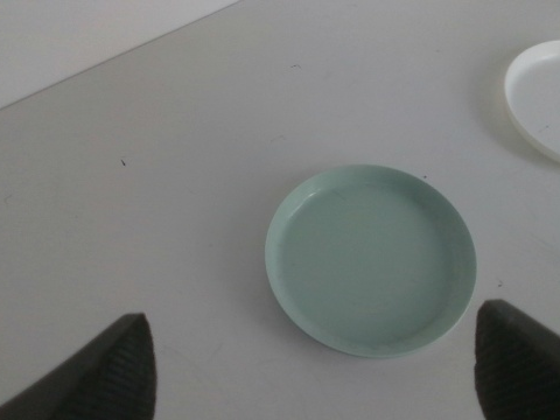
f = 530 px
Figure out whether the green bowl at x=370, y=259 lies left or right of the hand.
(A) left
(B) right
B
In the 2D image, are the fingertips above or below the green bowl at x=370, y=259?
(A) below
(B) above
A
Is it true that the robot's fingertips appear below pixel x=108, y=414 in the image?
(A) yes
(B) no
B
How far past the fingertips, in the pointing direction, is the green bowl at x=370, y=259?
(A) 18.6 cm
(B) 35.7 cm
B
